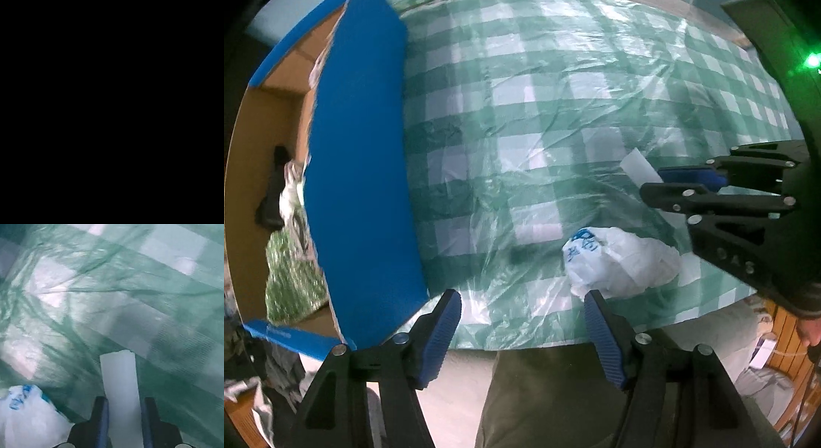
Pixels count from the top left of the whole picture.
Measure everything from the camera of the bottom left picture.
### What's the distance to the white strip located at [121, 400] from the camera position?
roughly 11.4 centimetres

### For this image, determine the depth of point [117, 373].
roughly 11.6 centimetres

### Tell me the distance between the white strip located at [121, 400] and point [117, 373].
roughly 1.4 centimetres

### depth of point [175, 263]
roughly 13.1 centimetres

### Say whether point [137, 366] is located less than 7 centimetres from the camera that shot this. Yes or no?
no

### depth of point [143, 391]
roughly 13.2 centimetres

